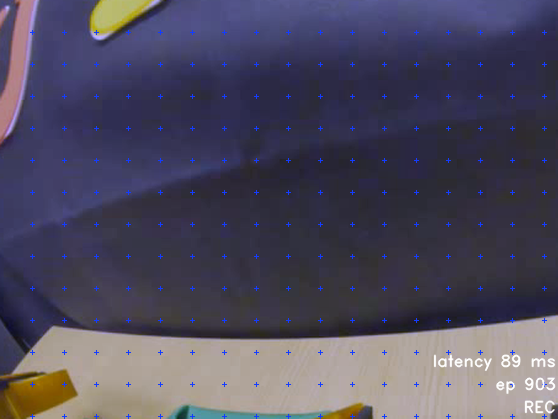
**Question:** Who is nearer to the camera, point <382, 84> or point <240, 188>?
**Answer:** Point <382, 84>.

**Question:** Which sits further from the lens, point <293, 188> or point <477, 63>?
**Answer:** Point <293, 188>.

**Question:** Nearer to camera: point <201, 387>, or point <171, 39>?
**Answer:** Point <171, 39>.

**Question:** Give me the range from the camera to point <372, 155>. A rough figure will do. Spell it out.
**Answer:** Two hundred thirty-five millimetres.

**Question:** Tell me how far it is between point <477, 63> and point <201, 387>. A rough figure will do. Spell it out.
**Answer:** Three hundred forty-nine millimetres.

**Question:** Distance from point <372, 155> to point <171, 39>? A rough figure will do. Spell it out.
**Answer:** One hundred eighty-six millimetres.

